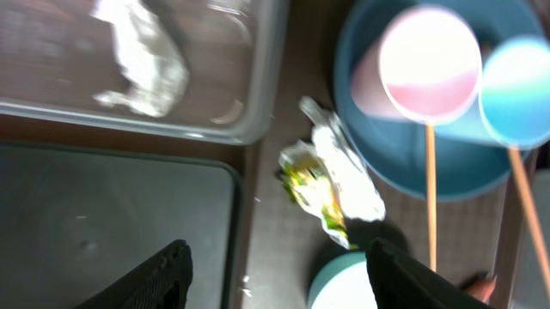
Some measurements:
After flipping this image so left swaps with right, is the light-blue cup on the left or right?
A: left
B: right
A
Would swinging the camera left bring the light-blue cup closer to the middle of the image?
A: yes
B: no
B
